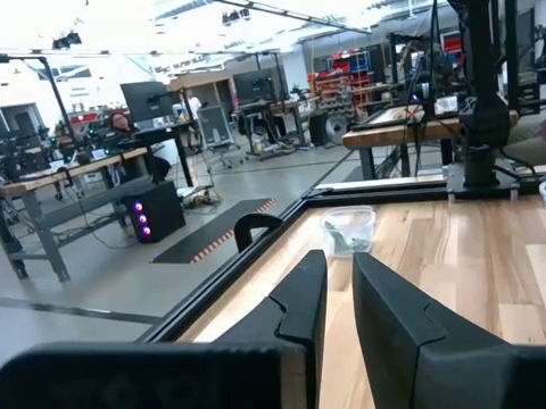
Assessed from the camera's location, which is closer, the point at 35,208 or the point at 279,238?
the point at 279,238

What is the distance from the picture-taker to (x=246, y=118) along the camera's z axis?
5810 mm

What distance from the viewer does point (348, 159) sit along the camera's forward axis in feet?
15.854

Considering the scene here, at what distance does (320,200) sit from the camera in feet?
2.757

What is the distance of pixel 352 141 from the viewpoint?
1.785m

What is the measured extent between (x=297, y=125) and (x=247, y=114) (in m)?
0.798

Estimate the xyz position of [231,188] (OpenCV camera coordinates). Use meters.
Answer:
(-0.537, -0.220, 4.995)

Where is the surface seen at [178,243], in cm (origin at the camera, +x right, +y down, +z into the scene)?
(-86.5, 36.2, 349.7)

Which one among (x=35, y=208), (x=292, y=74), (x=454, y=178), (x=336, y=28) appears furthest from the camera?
(x=292, y=74)

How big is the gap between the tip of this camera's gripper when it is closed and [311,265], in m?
0.017

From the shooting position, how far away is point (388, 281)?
8.2cm

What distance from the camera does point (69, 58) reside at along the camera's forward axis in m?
5.075

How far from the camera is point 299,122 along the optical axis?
5759mm

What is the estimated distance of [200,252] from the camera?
3158mm

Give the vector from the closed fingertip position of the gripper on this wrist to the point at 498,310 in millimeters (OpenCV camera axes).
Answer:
(222, 95, 263)

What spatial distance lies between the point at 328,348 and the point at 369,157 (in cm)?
157.8

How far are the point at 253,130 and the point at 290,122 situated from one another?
65.1 centimetres

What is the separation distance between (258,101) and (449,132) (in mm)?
4493

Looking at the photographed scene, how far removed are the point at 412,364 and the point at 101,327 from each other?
8.698 feet

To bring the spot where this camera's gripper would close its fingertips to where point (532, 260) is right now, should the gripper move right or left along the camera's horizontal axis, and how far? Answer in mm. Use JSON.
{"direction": "right", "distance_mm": 313}

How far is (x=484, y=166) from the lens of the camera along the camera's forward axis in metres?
0.654

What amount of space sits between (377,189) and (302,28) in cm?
553.5

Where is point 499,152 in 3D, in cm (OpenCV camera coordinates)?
(47.6, -10.9, 72.7)

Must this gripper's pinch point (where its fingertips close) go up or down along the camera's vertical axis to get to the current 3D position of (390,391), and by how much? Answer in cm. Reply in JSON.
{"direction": "down", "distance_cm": 1.8}

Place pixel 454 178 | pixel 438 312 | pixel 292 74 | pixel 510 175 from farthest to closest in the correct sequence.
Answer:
1. pixel 292 74
2. pixel 454 178
3. pixel 510 175
4. pixel 438 312

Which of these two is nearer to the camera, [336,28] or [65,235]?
[65,235]

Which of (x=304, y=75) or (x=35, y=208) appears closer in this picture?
(x=35, y=208)
